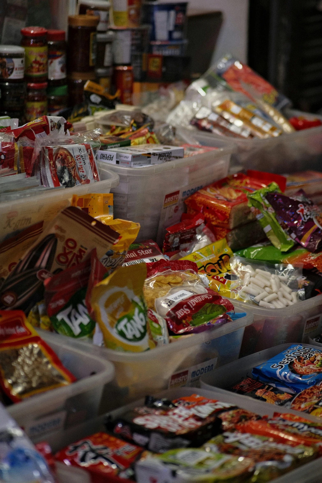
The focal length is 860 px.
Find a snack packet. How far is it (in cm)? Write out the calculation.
Position in the image: (122, 309)
Edges: (119, 267), (126, 350)
Apparent size = sqrt((126 - 119)^2 + (350 - 267)^2) = 83 px
Real size ≈ 15.4 cm
Distance = focal length * real size / apparent size = 860 * 15.4 / 83 = 159.6 cm
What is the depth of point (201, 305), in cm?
177.3
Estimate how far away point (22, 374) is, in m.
1.495
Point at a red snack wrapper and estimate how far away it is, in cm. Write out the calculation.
Position in the image: (101, 455)
Edges: (55, 454), (137, 456)
Apparent size = sqrt((137 - 55)^2 + (456 - 454)^2) = 82 px
Real size ≈ 13.4 cm
Distance = focal length * real size / apparent size = 860 * 13.4 / 82 = 140.5 cm
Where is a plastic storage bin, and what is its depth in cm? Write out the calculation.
Position in the image: (167, 363)
Edges: (105, 387), (251, 322)
Apparent size = sqrt((251 - 105)^2 + (387 - 322)^2) = 160 px
Real size ≈ 30.9 cm
Distance = focal length * real size / apparent size = 860 * 30.9 / 160 = 166.1 cm
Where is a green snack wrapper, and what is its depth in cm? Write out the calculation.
Position in the image: (269, 217)
Edges: (257, 190), (284, 251)
Apparent size = sqrt((284 - 257)^2 + (251 - 190)^2) = 67 px
Real size ≈ 17.0 cm
Distance = focal length * real size / apparent size = 860 * 17.0 / 67 = 218.2 cm
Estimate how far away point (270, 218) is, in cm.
219.8
